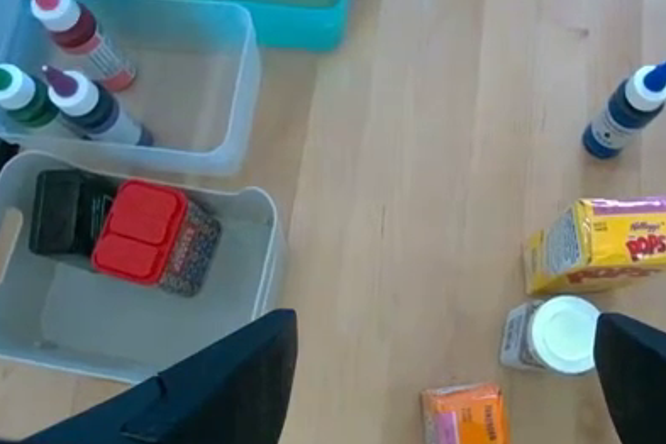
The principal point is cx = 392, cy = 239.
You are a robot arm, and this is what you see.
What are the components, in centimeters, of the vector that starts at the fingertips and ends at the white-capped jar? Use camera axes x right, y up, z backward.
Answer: (8.0, -4.1, -20.7)
